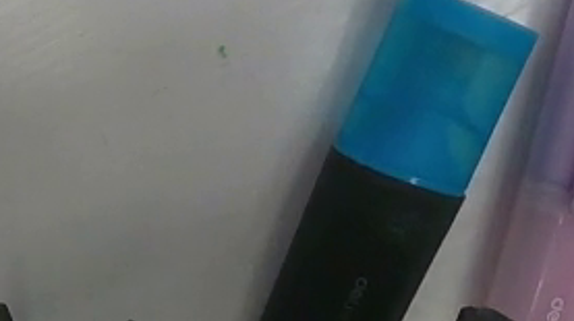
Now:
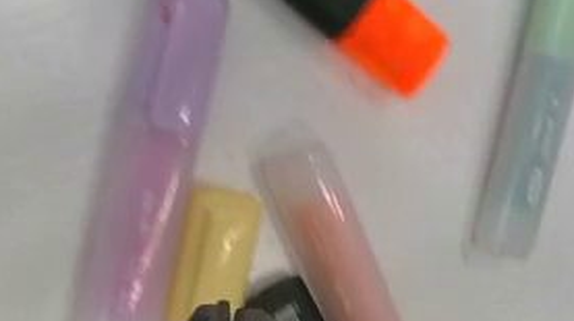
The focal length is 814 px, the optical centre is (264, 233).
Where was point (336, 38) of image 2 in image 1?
out of view
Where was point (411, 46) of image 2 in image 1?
out of view
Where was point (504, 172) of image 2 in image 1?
out of view
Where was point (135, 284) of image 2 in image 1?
out of view
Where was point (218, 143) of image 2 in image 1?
out of view
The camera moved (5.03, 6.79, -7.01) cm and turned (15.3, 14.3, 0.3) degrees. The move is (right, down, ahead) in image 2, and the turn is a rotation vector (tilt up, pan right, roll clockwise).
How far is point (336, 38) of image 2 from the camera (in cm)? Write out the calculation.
Same point in image 1: out of view, so can't triangulate
Depth by eye ≈ 25.3 cm
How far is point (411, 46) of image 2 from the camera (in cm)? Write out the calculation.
Same point in image 1: out of view, so can't triangulate
Depth by eye ≈ 25.9 cm
